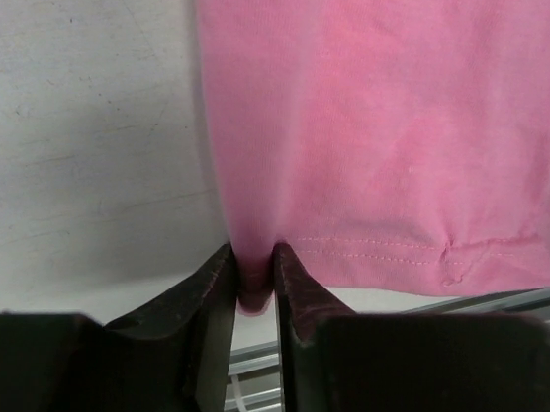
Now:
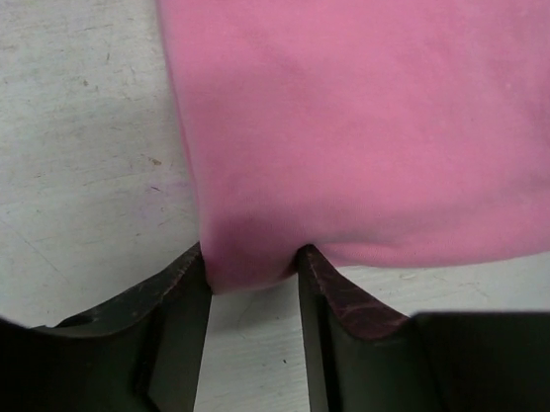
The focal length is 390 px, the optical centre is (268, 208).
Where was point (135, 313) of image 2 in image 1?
on the gripper
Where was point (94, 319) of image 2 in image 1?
on the gripper
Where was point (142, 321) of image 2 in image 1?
on the gripper
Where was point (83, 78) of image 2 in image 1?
moved
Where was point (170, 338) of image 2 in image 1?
on the gripper
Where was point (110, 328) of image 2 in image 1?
on the gripper
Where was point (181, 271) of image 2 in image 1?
on the gripper
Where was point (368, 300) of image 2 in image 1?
on the gripper
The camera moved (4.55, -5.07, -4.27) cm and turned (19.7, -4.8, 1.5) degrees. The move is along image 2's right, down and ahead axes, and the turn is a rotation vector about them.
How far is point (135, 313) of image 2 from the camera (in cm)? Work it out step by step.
In image 1: it moves with the camera, so can't triangulate
Depth by eye ~ 8.1 cm
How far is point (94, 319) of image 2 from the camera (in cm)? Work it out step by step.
In image 1: it moves with the camera, so can't triangulate
Depth by eye ~ 7.5 cm
